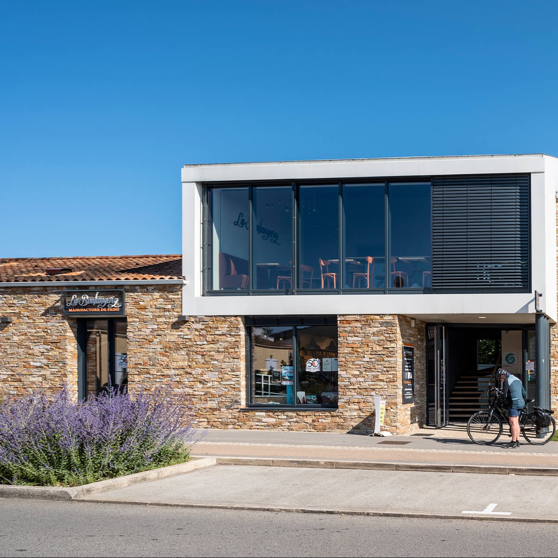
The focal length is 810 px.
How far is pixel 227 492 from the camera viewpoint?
11.1m

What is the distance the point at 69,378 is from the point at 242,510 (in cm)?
1221

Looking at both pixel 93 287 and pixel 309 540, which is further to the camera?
pixel 93 287

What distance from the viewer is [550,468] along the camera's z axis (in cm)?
1273

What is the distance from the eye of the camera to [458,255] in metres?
19.3

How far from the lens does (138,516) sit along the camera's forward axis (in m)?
9.37

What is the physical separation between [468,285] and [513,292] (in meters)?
1.05

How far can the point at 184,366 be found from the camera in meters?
20.2

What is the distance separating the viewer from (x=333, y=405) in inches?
776

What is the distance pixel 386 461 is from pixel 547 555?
629cm

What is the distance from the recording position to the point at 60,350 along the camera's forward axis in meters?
21.0

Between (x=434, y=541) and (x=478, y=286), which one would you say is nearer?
(x=434, y=541)

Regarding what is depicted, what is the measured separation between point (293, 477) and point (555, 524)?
4.68 m

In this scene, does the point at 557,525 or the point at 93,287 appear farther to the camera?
the point at 93,287

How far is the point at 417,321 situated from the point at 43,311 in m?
9.80

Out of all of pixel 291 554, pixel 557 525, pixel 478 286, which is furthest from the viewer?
pixel 478 286

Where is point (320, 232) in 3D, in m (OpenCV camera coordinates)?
(1.02, -1.14, 19.94)

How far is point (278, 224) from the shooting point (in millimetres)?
20109

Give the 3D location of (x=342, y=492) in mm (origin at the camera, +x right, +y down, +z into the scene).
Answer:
(870, 2921, 11062)

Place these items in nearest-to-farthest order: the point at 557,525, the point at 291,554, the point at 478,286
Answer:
the point at 291,554
the point at 557,525
the point at 478,286

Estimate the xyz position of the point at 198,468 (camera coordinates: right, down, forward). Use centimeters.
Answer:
(-133, 311, 1332)

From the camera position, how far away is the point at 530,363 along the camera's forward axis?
21.7 metres

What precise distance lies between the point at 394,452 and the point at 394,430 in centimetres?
399
